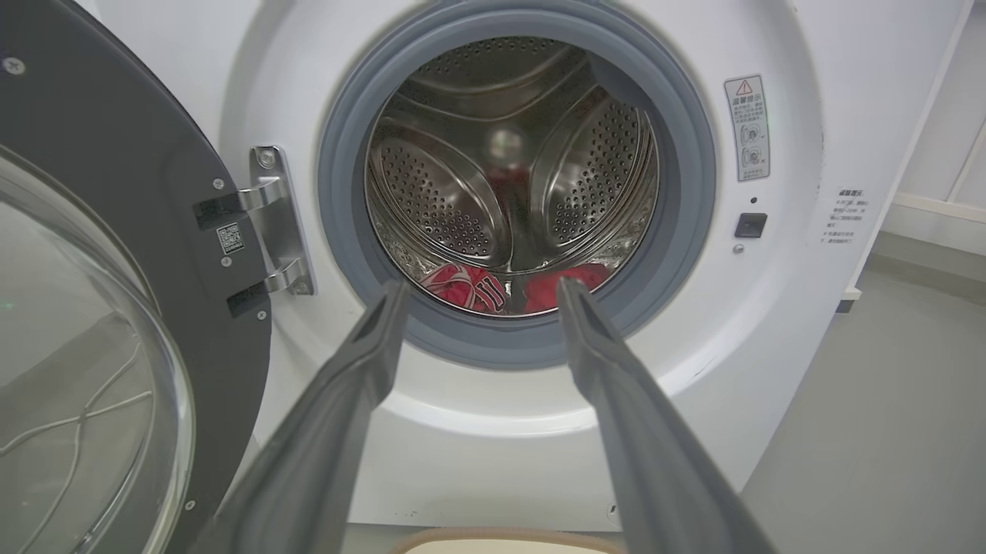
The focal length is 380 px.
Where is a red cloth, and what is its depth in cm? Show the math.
Pixel: (460, 283)
Opposite edges: (428, 275), (506, 297)
Span in the image = √((506 − 428)² + (297 − 275)²) = 81 px
Actual span ≈ 12.5 cm
Distance from the camera = focal length × actual span ÷ span in the image = 380 × 12.5 ÷ 81 = 58.6 cm
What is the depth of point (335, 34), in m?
0.273
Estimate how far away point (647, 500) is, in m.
0.057
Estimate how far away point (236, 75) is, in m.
0.275
